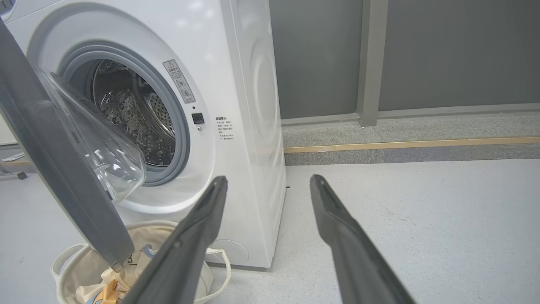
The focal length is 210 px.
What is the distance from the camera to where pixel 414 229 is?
68.1 cm

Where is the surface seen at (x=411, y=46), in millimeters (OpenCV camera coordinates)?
(724, -528, 1021)

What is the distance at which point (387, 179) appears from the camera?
3.062 ft

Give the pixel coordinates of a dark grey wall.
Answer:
(422, 50)

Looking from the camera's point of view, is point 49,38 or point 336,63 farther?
point 336,63

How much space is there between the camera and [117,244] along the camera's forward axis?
11.19 inches

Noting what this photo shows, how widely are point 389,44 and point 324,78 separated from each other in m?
0.352

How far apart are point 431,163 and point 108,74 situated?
131.0 centimetres

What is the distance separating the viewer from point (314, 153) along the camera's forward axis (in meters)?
1.102

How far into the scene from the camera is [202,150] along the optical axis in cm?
46.9

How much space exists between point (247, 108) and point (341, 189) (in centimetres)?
65.8

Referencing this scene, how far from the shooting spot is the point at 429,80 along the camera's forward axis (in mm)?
1082

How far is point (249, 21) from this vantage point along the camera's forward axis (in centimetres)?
43.7

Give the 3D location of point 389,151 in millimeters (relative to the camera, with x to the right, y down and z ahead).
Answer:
(600, 2, 1021)

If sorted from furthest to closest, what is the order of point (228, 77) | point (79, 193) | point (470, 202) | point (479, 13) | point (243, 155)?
point (479, 13)
point (470, 202)
point (243, 155)
point (228, 77)
point (79, 193)

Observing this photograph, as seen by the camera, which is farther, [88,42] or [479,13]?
[479,13]

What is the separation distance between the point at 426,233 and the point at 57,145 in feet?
2.965

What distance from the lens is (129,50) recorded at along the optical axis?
39.3 cm
